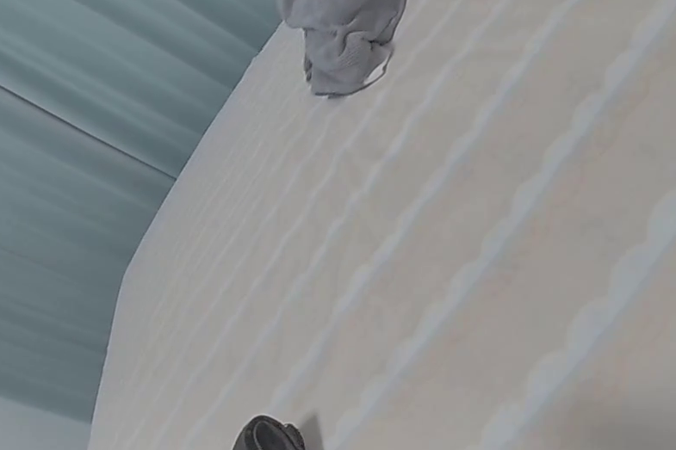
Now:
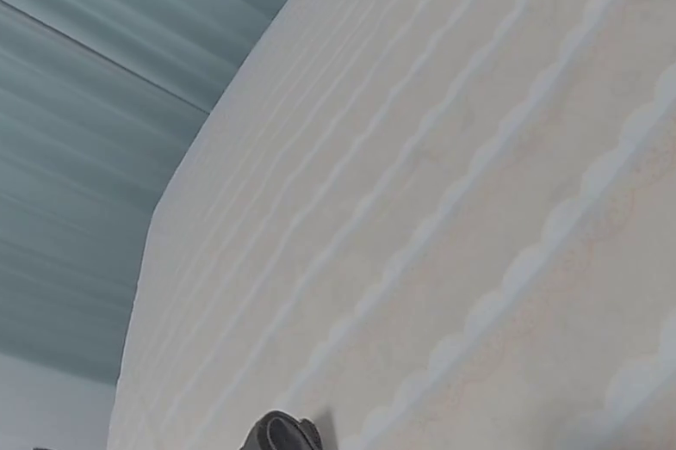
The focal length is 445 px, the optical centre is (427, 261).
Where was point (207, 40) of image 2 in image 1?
[172, 110]
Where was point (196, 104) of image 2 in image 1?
[163, 170]
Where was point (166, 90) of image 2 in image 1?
[135, 158]
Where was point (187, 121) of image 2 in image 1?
[155, 184]
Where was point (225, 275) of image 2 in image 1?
[153, 395]
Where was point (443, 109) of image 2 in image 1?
[269, 331]
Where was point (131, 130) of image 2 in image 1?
[103, 192]
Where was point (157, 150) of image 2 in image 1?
[128, 210]
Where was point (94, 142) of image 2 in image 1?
[69, 203]
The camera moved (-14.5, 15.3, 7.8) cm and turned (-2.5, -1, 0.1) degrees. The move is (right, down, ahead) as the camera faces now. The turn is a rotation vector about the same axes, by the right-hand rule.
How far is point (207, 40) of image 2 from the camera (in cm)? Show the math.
Match in image 1: (172, 110)
Lens distortion: too large to triangulate
Depth by eye ≈ 136.6 cm
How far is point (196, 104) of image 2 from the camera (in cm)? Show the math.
Match in image 1: (163, 170)
Lens distortion: too large to triangulate
Depth by eye ≈ 148.1 cm
